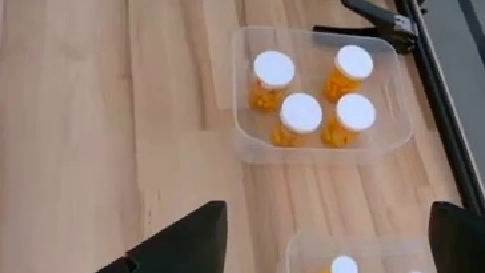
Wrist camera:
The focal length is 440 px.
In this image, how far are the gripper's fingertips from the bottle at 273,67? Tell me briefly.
About 382 mm straight-line.
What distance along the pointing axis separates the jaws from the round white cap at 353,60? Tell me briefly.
The round white cap at 353,60 is 416 mm ahead.
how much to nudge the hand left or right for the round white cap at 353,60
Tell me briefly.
Something like 57 mm right.
